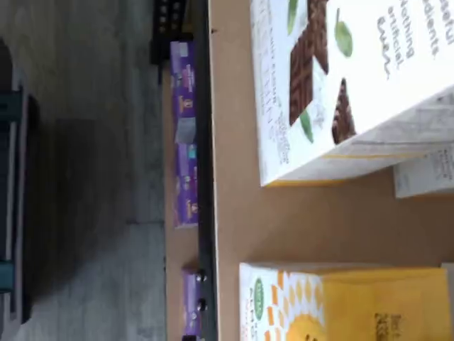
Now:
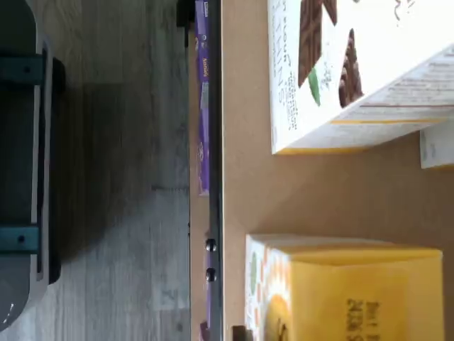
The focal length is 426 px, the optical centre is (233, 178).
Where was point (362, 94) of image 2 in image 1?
[355, 133]
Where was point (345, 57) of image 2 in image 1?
[338, 102]
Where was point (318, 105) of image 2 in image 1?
[311, 142]
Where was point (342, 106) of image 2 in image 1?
[336, 143]
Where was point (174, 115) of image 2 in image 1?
[149, 150]
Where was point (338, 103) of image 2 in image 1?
[331, 140]
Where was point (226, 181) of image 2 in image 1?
[219, 212]
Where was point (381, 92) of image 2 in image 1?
[372, 132]
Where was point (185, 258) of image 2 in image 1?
[160, 294]
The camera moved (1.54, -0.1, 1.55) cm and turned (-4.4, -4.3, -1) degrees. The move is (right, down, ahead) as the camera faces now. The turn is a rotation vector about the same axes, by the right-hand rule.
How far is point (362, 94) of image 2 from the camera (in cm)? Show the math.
In image 1: (355, 133)
Lens distortion: small
With the camera's turn undone = (355, 133) rotated by (4.4, 4.3, 1) degrees = (393, 101)
Parallax in x = 393 - 362 = 31 px
Pixels from centre = 393 - 233 = 160 px
Depth = (focal length * move right - pixels from centre * move ahead) / parallax = (426 * 1.54 - 160 * 1.55) / 31 = (656.04 - 248) / 31 = 408.04 / 31 = 13.2 cm
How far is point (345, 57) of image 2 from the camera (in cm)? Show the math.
In image 1: (338, 102)
Lens distortion: small
With the camera's turn undone = (338, 102) rotated by (4.4, 4.3, 1) degrees = (376, 68)
Parallax in x = 376 - 345 = 31 px
Pixels from centre = 376 - 233 = 143 px
Depth = (focal length * move right - pixels from centre * move ahead) / parallax = (426 * 1.54 - 143 * 1.55) / 31 = (656.04 - 221.65) / 31 = 434.39 / 31 = 14.0 cm
